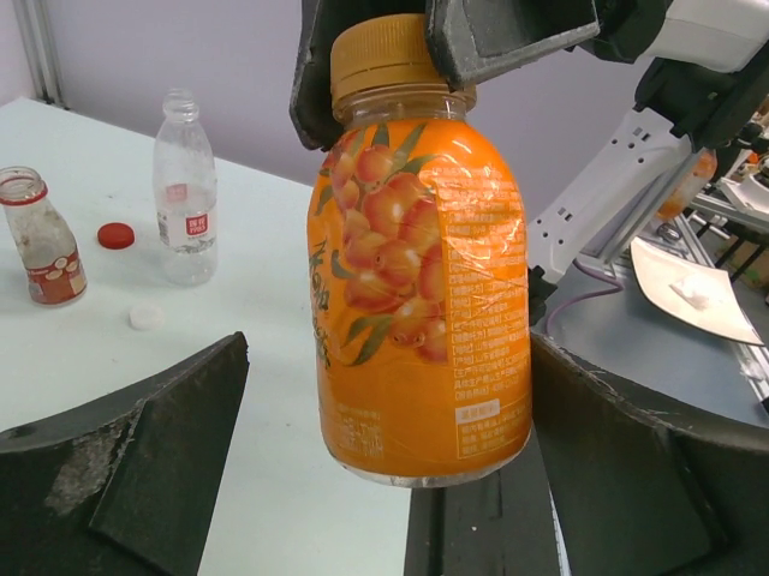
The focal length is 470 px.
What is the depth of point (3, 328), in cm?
46.5
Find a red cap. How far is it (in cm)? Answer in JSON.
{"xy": [115, 234], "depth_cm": 58.2}
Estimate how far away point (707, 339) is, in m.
0.798
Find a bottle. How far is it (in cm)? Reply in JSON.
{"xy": [417, 221], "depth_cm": 10.7}
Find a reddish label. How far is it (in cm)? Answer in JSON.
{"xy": [57, 282], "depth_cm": 47.5}
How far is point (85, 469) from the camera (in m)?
0.071
